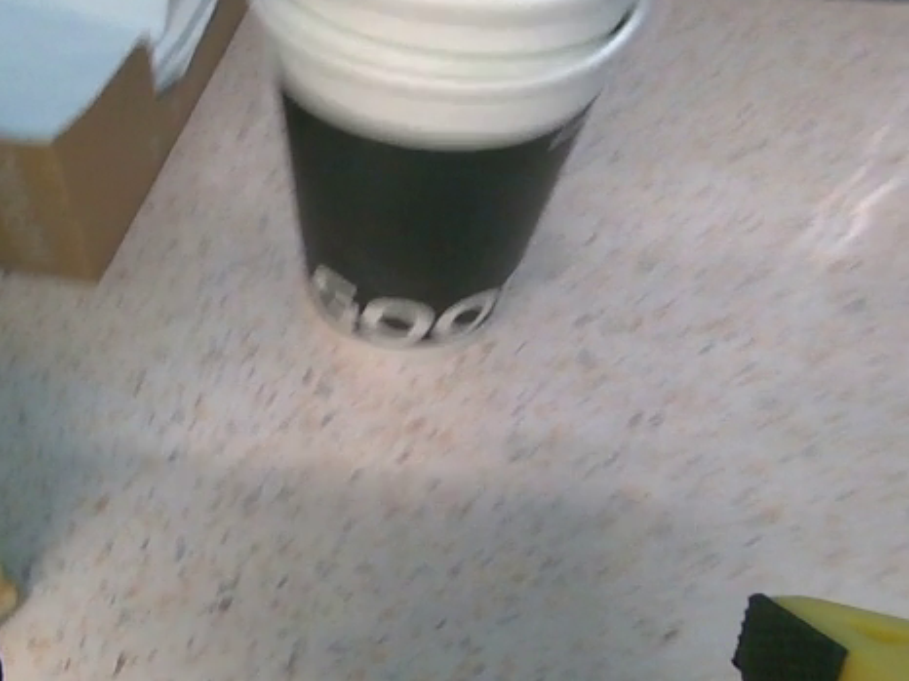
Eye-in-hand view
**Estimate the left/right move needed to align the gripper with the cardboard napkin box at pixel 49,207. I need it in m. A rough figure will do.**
0.09 left

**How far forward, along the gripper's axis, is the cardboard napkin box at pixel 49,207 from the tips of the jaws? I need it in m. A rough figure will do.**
0.15

